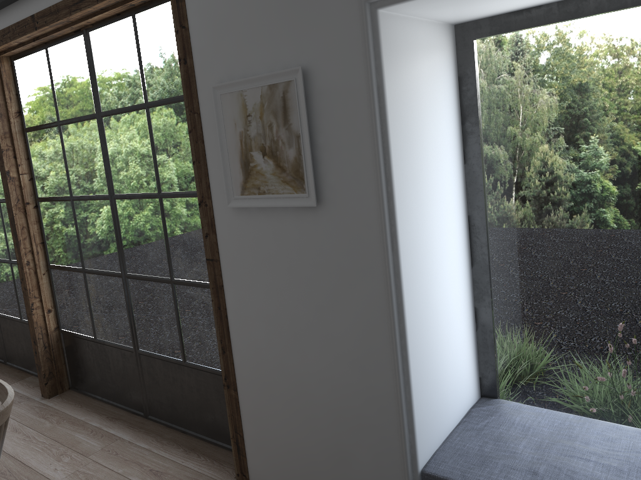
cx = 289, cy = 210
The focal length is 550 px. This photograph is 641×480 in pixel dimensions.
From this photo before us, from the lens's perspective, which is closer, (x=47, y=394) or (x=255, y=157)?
(x=255, y=157)

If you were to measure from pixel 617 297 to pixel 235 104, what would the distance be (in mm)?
1514

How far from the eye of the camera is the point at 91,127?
2953mm

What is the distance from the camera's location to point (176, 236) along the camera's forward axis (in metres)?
2.66

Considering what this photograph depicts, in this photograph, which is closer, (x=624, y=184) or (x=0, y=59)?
(x=624, y=184)

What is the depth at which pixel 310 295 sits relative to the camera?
201cm

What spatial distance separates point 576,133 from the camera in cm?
191

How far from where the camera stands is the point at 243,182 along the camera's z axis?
6.86ft

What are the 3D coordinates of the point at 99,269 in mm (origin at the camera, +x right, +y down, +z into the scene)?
(-1080, 339, 3157)

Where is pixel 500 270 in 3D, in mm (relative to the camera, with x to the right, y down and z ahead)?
(829, 237, 2162)

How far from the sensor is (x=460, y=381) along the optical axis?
2.13m

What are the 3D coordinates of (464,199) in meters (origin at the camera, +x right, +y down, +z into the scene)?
(0.69, -0.04, 2.17)

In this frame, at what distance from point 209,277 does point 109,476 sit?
1.12 m

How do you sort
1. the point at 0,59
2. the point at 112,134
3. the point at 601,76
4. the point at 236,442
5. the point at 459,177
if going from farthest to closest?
1. the point at 0,59
2. the point at 112,134
3. the point at 236,442
4. the point at 459,177
5. the point at 601,76

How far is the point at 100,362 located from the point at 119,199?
42.9 inches

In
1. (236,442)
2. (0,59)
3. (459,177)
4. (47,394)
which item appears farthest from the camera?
(47,394)

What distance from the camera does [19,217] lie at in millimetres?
3411

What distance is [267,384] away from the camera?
223 cm

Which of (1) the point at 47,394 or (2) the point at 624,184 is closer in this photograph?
(2) the point at 624,184

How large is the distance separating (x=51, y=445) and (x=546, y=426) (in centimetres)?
244

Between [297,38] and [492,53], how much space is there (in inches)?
29.4

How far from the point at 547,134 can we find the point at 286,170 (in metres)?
0.94

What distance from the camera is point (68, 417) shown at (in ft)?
10.7
